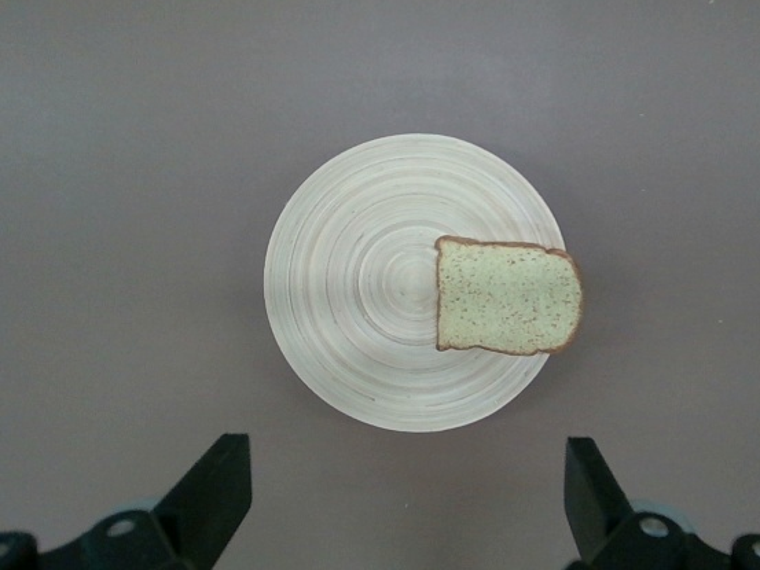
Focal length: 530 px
Question: Is the straight-line distance between the gripper's fingertips and the bread at most 80 cm? Write 1 for yes and 0 for no.
Answer: 1

Question: Left or right: which way does the bread travel to reach the plate at column 349, row 280 in this shot?
Answer: Left.

